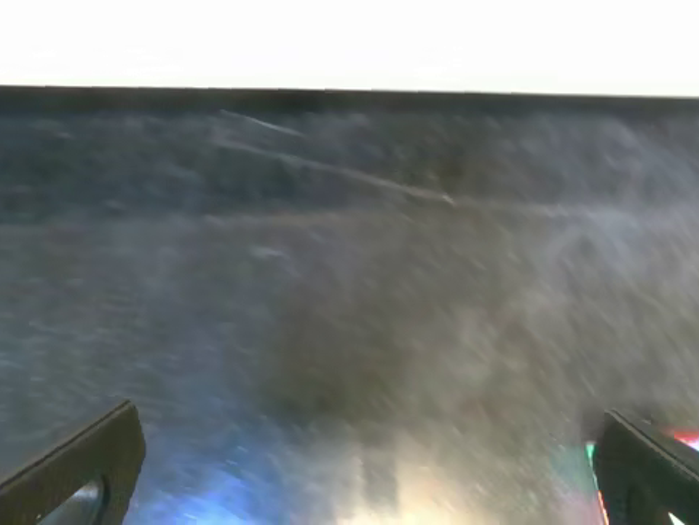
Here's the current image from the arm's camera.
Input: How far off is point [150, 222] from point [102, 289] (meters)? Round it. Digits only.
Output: 0.05
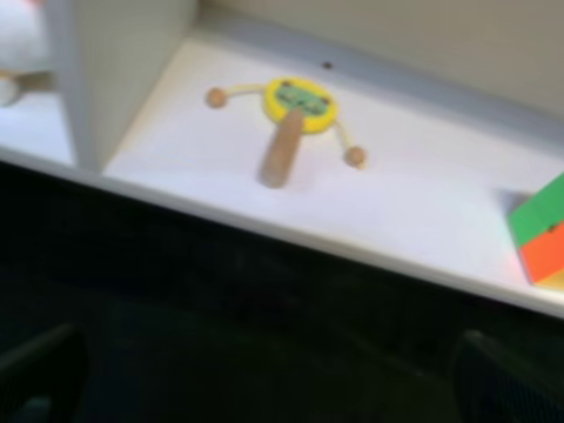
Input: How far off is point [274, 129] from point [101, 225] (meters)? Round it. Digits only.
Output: 0.14
